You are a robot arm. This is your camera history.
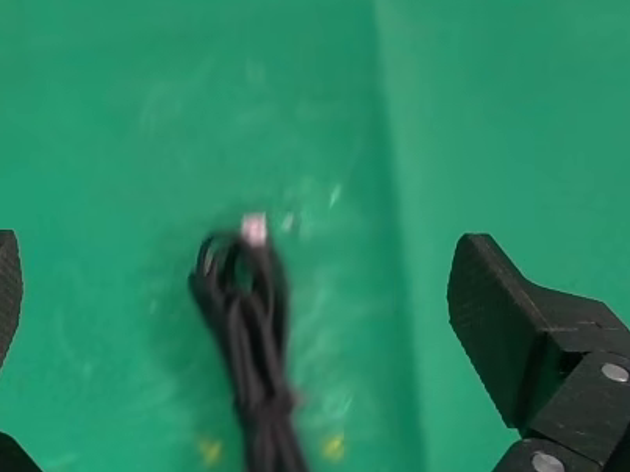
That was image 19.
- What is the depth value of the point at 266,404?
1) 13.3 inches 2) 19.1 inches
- 1)
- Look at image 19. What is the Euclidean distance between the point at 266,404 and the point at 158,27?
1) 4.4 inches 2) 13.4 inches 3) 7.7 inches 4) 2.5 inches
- 3)
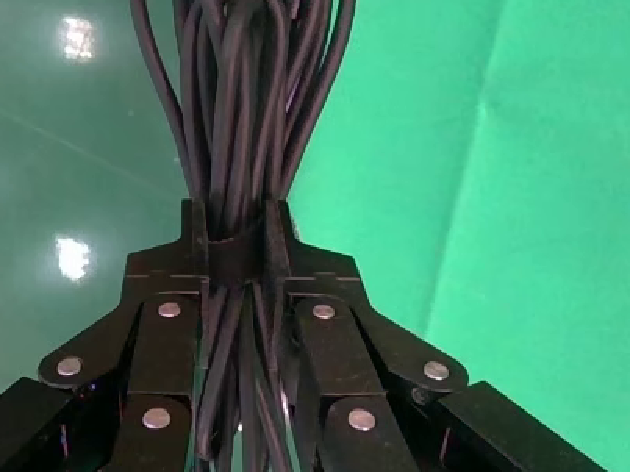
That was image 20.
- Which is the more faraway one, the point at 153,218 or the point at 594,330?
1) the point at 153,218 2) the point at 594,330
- 1)
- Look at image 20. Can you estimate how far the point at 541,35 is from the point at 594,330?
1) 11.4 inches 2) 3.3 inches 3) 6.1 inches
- 3)
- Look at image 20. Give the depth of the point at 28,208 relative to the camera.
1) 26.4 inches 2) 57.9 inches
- 1)
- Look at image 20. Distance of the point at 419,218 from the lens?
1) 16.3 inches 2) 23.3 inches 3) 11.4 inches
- 1)
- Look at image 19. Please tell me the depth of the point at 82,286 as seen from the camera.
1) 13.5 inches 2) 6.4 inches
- 1)
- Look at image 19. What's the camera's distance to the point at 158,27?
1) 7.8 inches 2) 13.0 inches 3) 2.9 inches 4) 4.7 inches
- 2)
